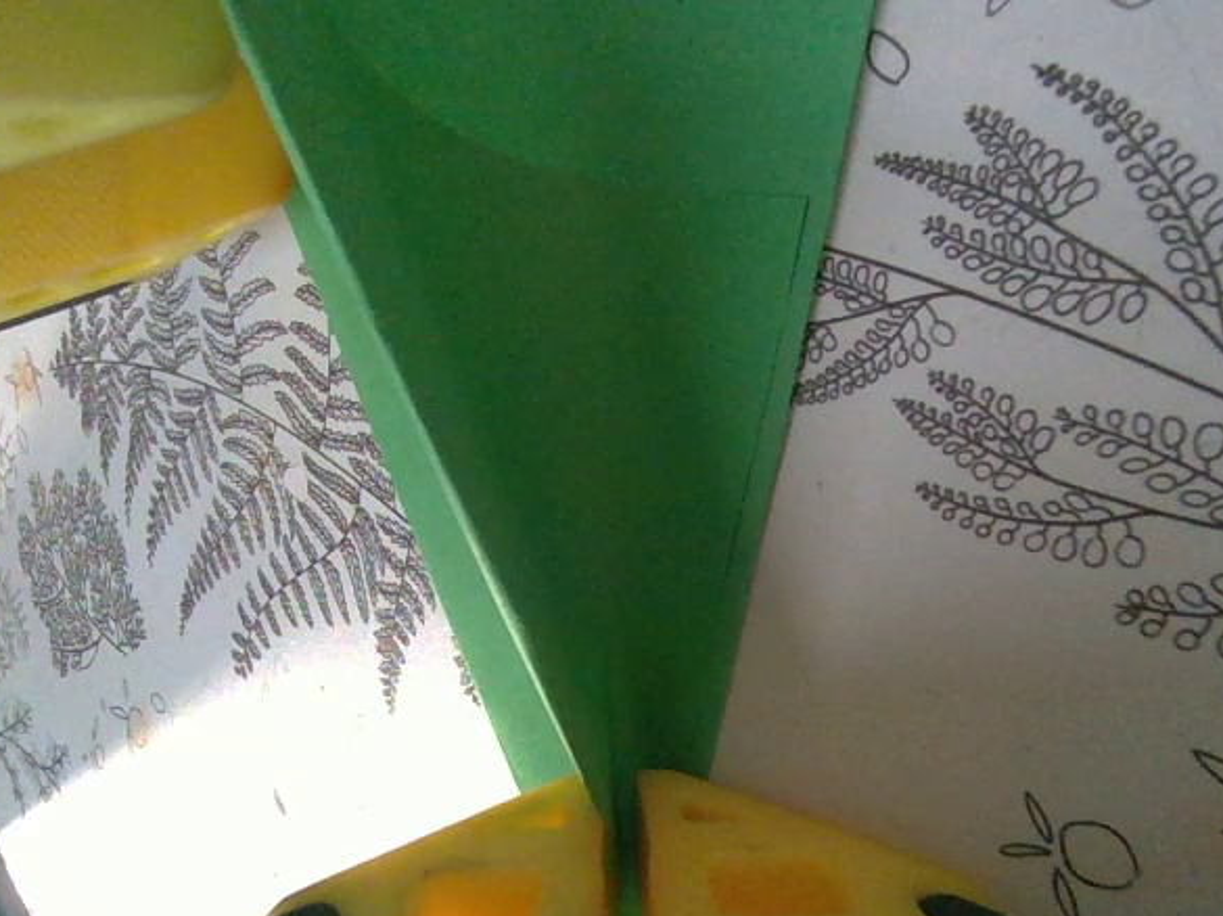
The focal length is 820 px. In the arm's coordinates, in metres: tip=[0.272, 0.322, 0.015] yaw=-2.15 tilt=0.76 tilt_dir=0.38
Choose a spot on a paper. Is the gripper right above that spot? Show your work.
Paper: at (609, 419)
Spot straight below the gripper: (642, 802)
Gap right in the picture ~ 0.002 m
Gap up in the picture ~ 0.044 m
Picture right, in the arm's axes = (cos(yaw), sin(yaw)) = (cos(-2.15), sin(-2.15)) = (-0.547, -0.837)
Picture up, in the arm's axes = (-sin(yaw), cos(yaw)) = (0.837, -0.547)
Move = gap right * picture right + gap up * picture up = 0.002 * (-0.547, -0.837) + 0.044 * (0.837, -0.547) = (0.036, -0.026) m
New position = tip + move = (0.272, 0.322) + (0.036, -0.026) = (0.308, 0.296) m
Length of the move = sqrt(0.036**2 + (-0.026)**2) = 0.044 m
Lined up (within 0.02 m)? 0.044 >= 0.02, so no
